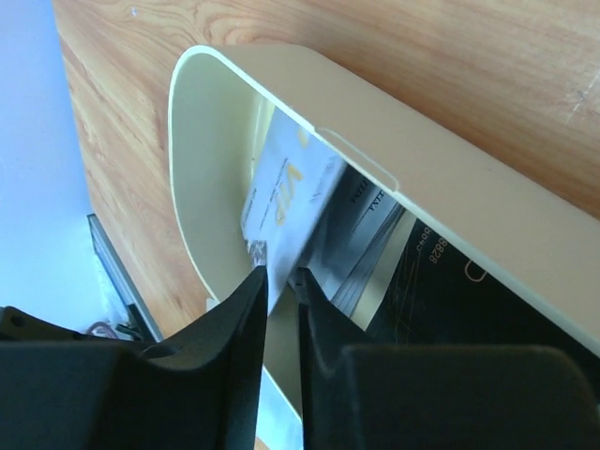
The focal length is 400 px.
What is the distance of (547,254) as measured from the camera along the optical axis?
0.226 feet

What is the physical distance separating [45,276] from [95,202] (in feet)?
0.721

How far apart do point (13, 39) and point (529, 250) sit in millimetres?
632

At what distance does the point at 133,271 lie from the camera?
519mm

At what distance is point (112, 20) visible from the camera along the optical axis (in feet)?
1.041

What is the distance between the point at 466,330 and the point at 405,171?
5.7 centimetres

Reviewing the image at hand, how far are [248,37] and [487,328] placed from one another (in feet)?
0.487

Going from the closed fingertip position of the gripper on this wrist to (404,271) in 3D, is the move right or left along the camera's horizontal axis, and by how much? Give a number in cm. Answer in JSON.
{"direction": "right", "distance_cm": 4.0}

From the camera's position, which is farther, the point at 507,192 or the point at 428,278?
the point at 428,278

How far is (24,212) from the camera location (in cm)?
63.3

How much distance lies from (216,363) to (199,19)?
197mm

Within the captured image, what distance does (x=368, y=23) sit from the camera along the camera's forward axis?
0.124m

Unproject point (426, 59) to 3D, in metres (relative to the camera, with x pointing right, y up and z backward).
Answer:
(0.035, 0.046, -0.112)

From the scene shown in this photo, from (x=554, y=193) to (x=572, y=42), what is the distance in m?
0.033

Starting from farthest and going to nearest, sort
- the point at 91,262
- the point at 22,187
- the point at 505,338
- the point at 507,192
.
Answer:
the point at 91,262
the point at 22,187
the point at 505,338
the point at 507,192

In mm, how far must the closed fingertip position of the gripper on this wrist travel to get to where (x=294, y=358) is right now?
44

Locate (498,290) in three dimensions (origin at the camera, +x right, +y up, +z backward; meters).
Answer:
(0.050, -0.016, -0.102)

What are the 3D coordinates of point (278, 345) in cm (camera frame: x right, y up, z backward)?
(-0.9, -5.1, -17.1)

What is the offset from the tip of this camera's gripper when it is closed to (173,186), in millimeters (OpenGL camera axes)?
(-48, 36, -25)

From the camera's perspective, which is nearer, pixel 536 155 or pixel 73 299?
pixel 536 155

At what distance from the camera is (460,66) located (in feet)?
0.343

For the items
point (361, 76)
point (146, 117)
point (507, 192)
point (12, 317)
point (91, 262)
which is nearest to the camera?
point (507, 192)

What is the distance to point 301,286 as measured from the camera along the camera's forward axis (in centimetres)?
11.8

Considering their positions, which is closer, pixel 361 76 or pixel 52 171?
pixel 361 76

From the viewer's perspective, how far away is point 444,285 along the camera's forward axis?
0.379 feet

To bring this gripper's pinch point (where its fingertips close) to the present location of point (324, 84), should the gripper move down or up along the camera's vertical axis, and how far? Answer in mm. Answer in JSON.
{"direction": "up", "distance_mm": 58}

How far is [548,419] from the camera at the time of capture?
0.098 ft
